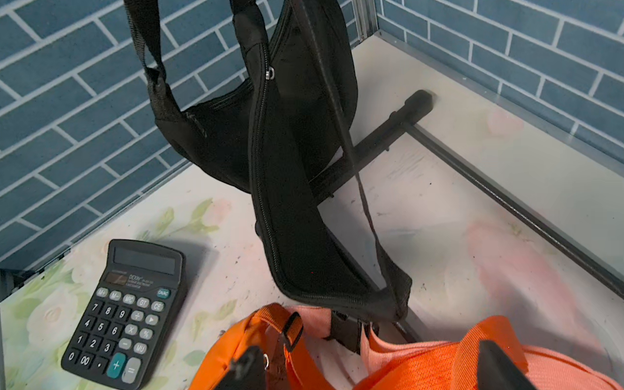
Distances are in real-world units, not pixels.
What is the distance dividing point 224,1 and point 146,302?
394 millimetres

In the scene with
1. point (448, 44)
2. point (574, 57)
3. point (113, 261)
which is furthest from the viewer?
point (448, 44)

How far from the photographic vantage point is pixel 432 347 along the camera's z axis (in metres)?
0.303

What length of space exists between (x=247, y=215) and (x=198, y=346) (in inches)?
6.16

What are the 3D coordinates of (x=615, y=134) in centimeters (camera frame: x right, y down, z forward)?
(38.4, -7.0, 35.7)

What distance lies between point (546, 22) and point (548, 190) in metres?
0.192

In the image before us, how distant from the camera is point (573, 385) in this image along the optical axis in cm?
26.7

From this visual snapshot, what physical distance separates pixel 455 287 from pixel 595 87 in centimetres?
28.4

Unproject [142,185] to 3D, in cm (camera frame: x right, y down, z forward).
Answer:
(-28.1, -1.7, 61.3)

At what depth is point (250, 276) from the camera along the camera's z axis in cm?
43.6

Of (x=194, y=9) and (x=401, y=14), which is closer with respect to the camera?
(x=194, y=9)

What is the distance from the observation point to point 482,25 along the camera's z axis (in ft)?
1.401

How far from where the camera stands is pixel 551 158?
1.270ft

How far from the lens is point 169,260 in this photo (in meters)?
0.438

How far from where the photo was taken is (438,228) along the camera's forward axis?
1.282 ft

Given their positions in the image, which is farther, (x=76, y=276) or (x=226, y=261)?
(x=76, y=276)

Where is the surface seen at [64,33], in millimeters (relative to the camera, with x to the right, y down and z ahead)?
(-292, -183, 433)

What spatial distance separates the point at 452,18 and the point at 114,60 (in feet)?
1.595

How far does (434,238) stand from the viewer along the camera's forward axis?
15.20 inches

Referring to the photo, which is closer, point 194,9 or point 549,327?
point 549,327

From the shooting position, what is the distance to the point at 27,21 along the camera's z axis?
1.349 feet

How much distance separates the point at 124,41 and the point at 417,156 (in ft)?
1.380

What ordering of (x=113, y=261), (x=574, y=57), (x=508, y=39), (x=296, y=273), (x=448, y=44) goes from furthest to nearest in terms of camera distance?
(x=448, y=44) → (x=113, y=261) → (x=508, y=39) → (x=574, y=57) → (x=296, y=273)
